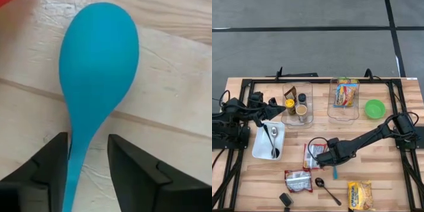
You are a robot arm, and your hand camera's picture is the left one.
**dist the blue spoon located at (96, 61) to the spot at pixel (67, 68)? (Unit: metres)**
0.014 m

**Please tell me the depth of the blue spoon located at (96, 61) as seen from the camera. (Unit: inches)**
4.0 in

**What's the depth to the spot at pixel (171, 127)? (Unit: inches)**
4.6 in

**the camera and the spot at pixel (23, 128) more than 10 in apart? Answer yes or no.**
no

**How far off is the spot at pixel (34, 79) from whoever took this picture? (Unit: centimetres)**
10.3 cm

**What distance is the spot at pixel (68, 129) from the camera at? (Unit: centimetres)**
11.1 cm

